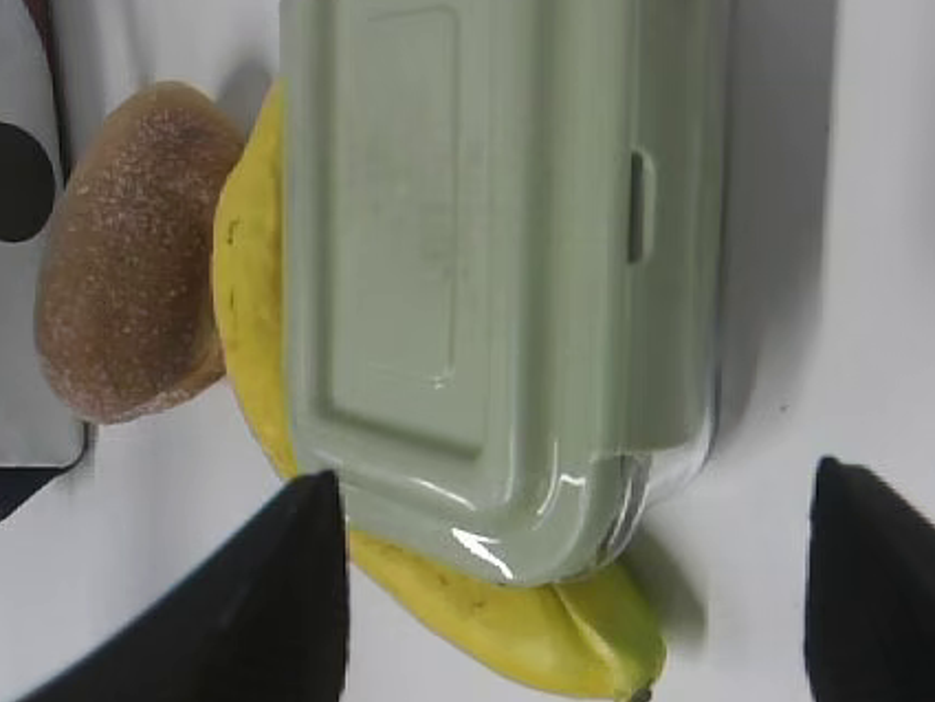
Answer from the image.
Along the gripper's pointing direction, the bread seen at (x=139, y=280) lies ahead of the fingertips by 20 centimeters.
Centering the claw on the banana seen at (x=498, y=628) means moving it 2 centimeters to the left and 9 centimeters down.
Taken left-right from the claw, the bread seen at (x=139, y=280) is located 12 centimeters to the left.
In image space, the end effector points at the lunch box seen at (x=491, y=201) after moving up.
To bring the tool in line with the lunch box seen at (x=491, y=201), nudge it left.
